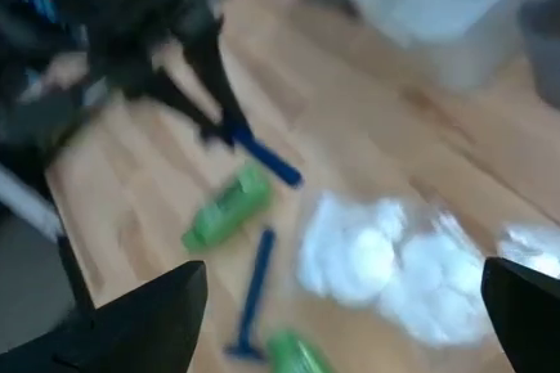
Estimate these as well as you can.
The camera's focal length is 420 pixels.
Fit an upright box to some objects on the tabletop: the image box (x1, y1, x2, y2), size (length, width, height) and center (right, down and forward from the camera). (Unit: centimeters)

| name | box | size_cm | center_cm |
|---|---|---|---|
| clear plastic bag | [296, 192, 490, 347] | [15.1, 9.5, 2.9] | [7.9, 5.3, 30.1] |

